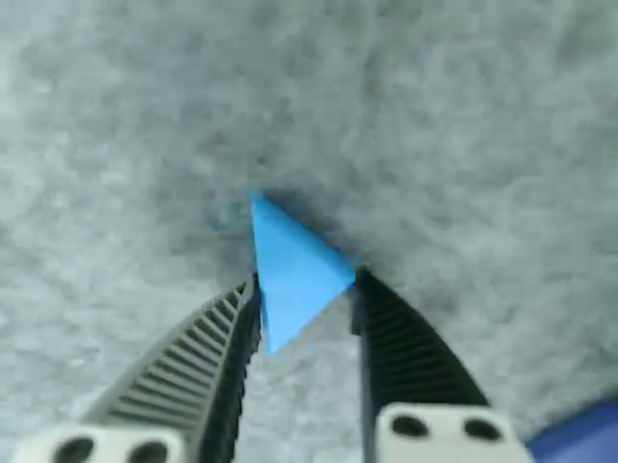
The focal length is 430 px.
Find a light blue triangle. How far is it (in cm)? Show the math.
Position in the image: (292, 271)
Endpoints: (257, 273), (353, 265)
Size in the image = √((353 − 257)² + (273 − 265)²) = 96 px
Actual size ≈ 2.5 cm
Depth = focal length × actual size / size in the image = 430 × 2.5 / 96 = 11.2 cm
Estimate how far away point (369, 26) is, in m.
0.088
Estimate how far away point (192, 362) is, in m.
0.091
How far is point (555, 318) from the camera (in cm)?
12.4
